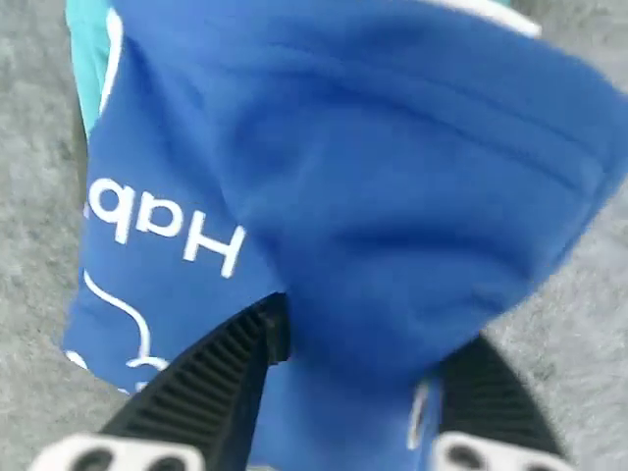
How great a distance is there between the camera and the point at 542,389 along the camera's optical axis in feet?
0.836

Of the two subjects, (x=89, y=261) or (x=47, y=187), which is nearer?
(x=89, y=261)

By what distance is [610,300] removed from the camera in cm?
24.1

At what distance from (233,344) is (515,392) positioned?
0.063 m

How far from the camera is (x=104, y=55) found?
156 mm

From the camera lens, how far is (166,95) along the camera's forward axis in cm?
13.0

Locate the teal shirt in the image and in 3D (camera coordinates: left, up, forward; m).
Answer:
[86, 58], at (0.086, 0.065, 0.161)

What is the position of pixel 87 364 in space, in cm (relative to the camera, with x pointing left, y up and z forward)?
(9.3, -5.1, 17.4)

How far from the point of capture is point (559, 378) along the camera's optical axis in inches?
9.99

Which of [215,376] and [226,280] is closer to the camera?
[215,376]

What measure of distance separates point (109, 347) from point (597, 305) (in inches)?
9.50

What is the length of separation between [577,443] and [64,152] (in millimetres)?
323

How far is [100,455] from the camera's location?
0.071 m

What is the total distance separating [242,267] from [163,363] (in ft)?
0.184

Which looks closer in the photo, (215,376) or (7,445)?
(215,376)

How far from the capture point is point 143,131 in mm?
133

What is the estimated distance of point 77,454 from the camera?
70 millimetres

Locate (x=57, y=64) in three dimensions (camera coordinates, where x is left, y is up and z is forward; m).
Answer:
(0.114, 0.073, 0.189)

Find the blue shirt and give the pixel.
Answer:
(334, 176)
